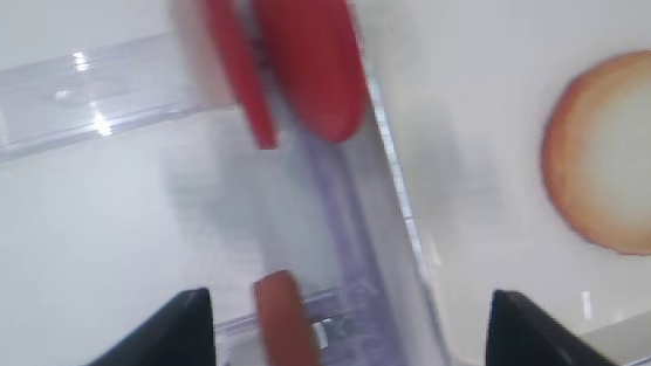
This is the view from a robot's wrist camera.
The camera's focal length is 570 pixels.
The gripper's remaining advance to be level with the inner bun is 6.6 inches.
Relative to the jaws, the side-to-side position of the inner bun is 5.6 inches right.
